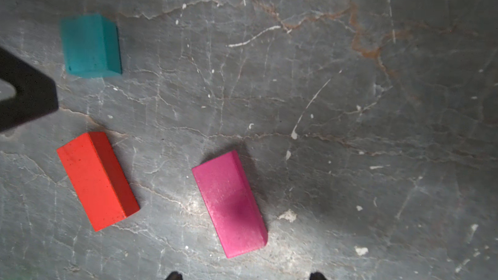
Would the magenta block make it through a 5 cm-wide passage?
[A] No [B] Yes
[B] Yes

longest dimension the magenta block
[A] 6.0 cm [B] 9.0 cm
[A] 6.0 cm

